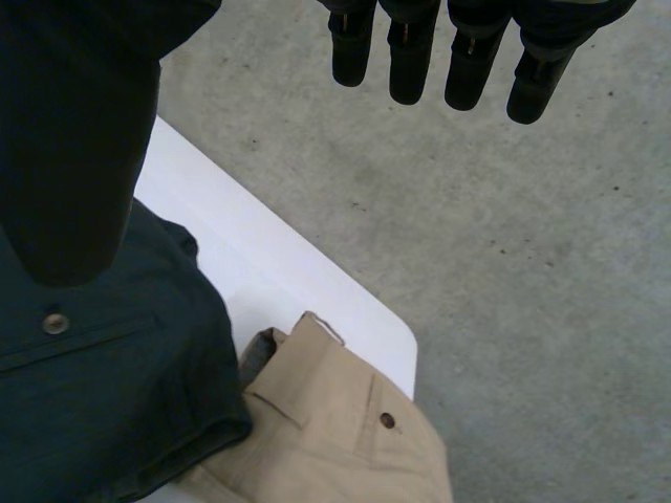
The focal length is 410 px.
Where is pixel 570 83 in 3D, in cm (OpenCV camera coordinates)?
(33.2, -22.9, 56.9)

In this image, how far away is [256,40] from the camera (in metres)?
0.65

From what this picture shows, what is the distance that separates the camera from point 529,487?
849mm

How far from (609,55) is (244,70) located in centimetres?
53.1

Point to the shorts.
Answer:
[95, 367]

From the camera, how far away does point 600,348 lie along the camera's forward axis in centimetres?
69.5

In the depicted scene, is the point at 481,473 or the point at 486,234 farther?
the point at 481,473

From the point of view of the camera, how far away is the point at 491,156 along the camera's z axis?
0.63 meters

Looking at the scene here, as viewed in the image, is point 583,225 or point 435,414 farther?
point 435,414

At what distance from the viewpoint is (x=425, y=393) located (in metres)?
0.83

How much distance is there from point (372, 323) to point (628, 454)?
544 millimetres

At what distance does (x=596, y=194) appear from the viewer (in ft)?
1.99

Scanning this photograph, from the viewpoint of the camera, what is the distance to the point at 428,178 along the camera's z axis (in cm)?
66.4

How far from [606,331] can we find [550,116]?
36.9 centimetres

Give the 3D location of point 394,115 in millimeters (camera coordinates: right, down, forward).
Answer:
(98, -207, 645)

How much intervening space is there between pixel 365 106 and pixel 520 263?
0.36 m

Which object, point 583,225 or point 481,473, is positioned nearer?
point 583,225

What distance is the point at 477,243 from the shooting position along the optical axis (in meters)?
0.68
